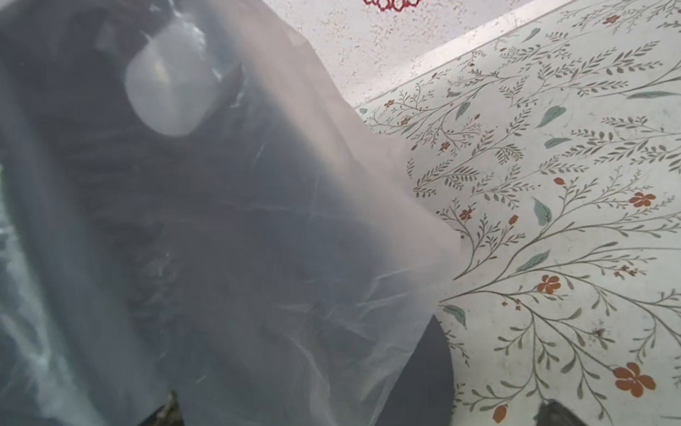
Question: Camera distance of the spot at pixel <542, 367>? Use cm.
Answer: Maybe 24.2 centimeters.

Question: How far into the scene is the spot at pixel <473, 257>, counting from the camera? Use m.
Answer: The spot at pixel <473, 257> sits about 0.327 meters away.

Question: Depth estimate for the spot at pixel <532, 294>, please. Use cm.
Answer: Its depth is about 27.6 centimeters.

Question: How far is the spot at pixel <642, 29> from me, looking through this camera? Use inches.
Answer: Roughly 14.3 inches.

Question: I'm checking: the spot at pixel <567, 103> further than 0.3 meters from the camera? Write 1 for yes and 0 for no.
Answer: 1

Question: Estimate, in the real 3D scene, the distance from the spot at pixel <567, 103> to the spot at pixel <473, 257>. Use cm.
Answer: Around 18.6 centimeters.

